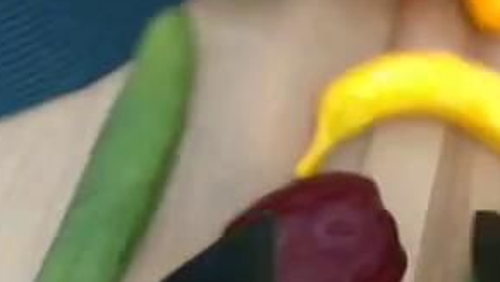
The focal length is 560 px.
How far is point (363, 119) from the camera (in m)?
0.293
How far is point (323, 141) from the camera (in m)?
0.290
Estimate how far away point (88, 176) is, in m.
0.248
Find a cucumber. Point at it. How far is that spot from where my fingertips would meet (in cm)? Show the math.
Where the fingertips would meet: at (373, 236), depth: about 11.0 cm
Cucumber: at (109, 212), depth: about 24.3 cm
Ahead = object depth - fingertip depth = 24.3 - 11.0 = 13.3 cm
Right of the fingertips: about -10.3 cm
Down from the fingertips: about 1.3 cm
Straight-line distance = sqrt(ahead^2 + right^2 + down^2) = sqrt(13.3^2 + (-10.3)^2 + 1.3^2) = 16.9 cm
